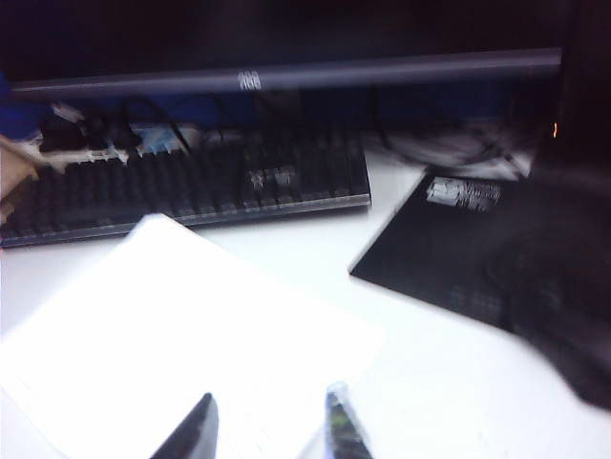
Prompt: gap between jaw tips and the paper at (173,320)?
Response: ~32.0 centimetres

